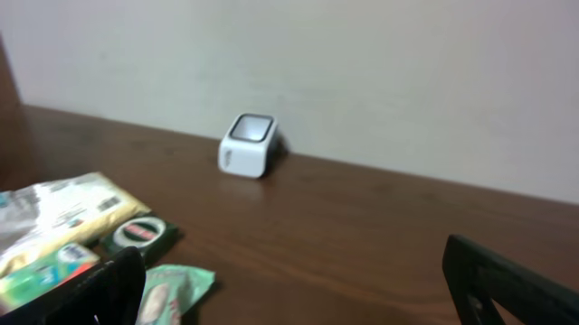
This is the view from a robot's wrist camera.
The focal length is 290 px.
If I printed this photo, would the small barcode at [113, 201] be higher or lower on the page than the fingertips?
Higher

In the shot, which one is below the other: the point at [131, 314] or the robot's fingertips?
The point at [131, 314]

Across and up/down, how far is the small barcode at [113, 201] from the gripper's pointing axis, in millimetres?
229 millimetres to the left / 136 millimetres down

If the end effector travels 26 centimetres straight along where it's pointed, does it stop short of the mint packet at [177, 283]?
No

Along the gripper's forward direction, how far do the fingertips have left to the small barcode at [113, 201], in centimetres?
About 25.3 centimetres

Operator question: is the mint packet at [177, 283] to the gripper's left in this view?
Yes

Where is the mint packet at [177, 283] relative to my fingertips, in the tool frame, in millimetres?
104 millimetres to the left / 148 millimetres down / 130 millimetres forward

